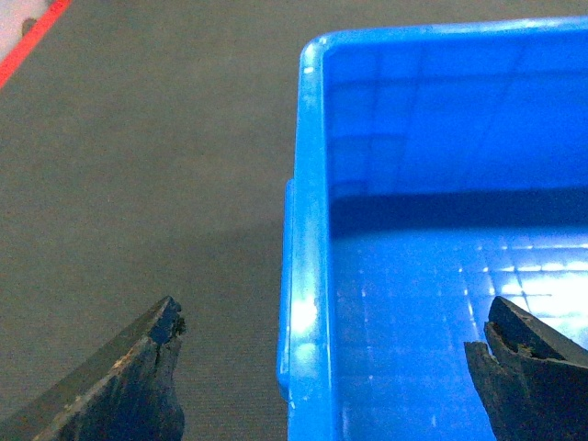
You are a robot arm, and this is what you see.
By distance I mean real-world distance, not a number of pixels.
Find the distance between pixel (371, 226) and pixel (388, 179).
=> About 0.047 m.
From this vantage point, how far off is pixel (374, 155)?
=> About 0.328 m.
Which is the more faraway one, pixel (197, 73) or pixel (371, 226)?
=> Pixel (197, 73).
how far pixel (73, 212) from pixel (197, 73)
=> About 0.291 m.
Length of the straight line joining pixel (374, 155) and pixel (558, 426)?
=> About 0.272 m.
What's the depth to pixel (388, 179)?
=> About 0.354 m.
